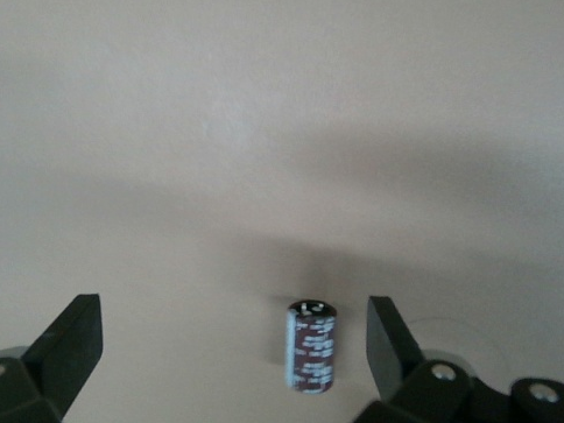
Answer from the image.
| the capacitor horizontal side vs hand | Right |
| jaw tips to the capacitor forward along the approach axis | 97mm |
